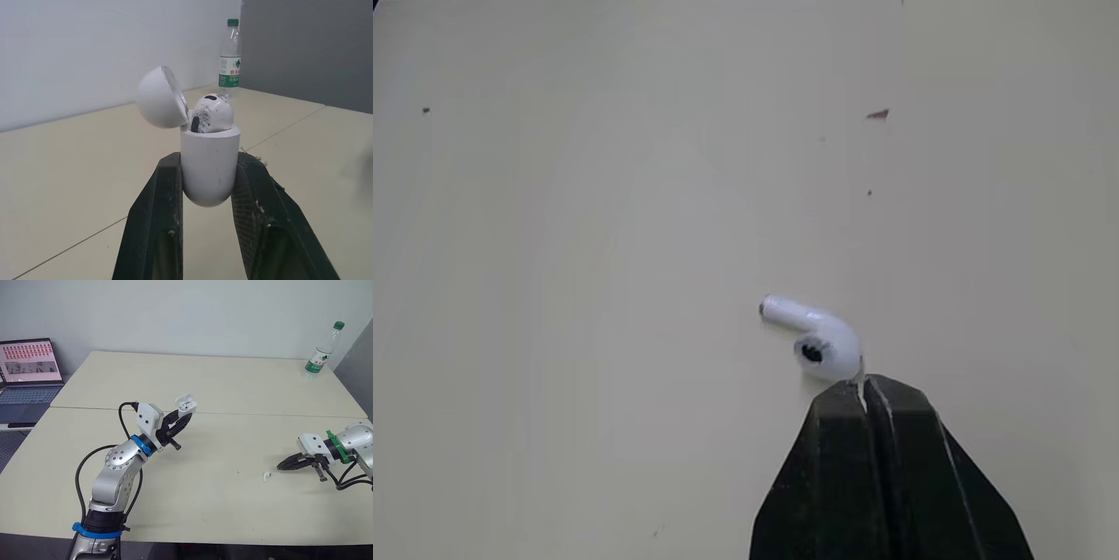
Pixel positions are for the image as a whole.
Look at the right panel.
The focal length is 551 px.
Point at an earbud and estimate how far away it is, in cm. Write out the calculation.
Position in the image: (816, 336)
Edges: (785, 298), (852, 379)
Apparent size = sqrt((852 - 785)^2 + (379 - 298)^2) = 105 px
True size ≈ 2.7 cm
Distance from the camera = focal length * true size / apparent size = 551 * 2.7 / 105 = 14.2 cm
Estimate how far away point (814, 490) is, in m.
0.065
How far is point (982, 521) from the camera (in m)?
0.062
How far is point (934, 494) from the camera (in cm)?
6.3
